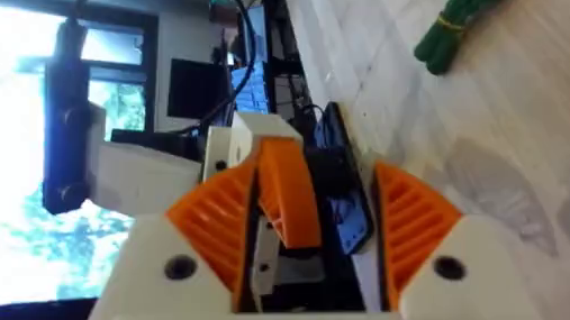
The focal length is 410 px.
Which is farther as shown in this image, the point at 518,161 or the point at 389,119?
the point at 389,119

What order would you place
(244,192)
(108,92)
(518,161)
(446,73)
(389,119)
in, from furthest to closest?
(108,92) → (389,119) → (446,73) → (518,161) → (244,192)

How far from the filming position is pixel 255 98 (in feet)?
3.512

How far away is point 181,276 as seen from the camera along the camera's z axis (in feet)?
0.367

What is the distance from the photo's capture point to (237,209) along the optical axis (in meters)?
0.133

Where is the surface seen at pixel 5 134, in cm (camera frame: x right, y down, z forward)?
(-184.5, -17.1, 280.1)

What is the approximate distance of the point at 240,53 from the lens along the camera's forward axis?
5.398 ft

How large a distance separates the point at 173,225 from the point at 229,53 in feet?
6.116

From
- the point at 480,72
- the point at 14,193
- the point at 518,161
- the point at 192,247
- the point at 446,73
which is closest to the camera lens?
the point at 192,247

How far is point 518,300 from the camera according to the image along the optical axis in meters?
0.098

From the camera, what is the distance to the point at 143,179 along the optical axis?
339 millimetres

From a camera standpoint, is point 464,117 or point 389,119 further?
point 389,119

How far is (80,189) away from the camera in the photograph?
0.344 meters

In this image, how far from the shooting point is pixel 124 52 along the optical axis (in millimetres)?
3301

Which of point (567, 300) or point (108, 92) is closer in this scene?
point (567, 300)

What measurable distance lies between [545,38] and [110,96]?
333.3 cm

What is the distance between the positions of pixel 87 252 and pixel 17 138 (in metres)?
0.928

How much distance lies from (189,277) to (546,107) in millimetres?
248

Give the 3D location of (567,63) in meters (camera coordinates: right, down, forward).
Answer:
(0.171, -0.059, 0.241)

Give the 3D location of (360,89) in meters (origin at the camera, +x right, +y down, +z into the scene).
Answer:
(0.096, -0.090, 0.519)

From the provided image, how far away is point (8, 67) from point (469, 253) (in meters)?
3.513

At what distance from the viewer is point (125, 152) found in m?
0.339

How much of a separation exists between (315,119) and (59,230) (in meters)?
2.520
